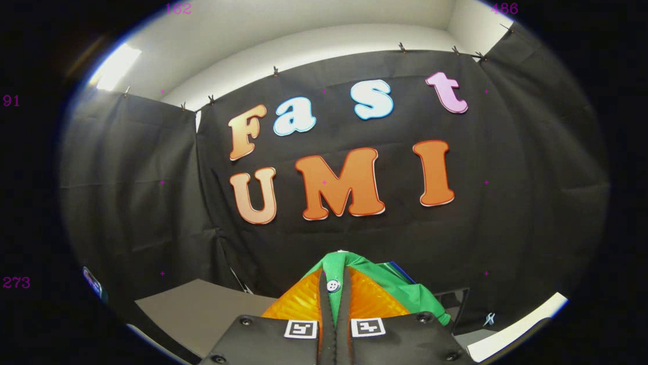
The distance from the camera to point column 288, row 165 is 975 millimetres.
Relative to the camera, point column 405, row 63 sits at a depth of 831 millimetres.
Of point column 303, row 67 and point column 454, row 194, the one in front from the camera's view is point column 454, row 194.
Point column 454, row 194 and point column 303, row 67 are 1230 millimetres apart.
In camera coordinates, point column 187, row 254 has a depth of 883 millimetres.
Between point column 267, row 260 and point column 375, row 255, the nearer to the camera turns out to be point column 375, row 255.
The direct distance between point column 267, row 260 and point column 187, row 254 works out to 543 millimetres.
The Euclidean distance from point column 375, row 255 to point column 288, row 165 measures 679 millimetres.
